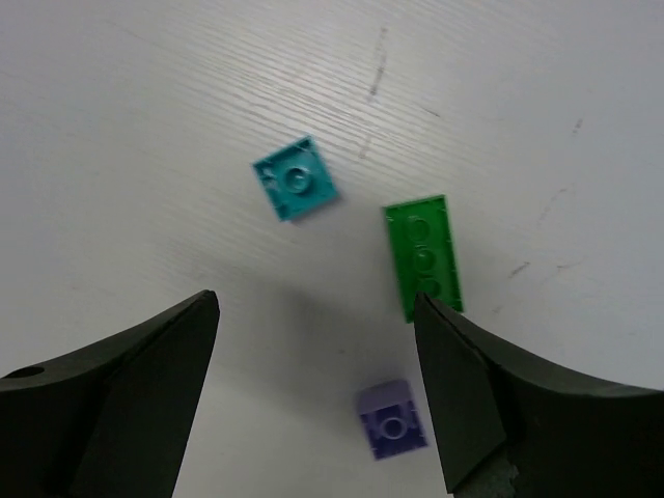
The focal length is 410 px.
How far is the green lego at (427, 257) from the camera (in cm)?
21.5
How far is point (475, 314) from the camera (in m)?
0.228
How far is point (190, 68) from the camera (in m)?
0.210
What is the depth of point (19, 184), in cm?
22.6
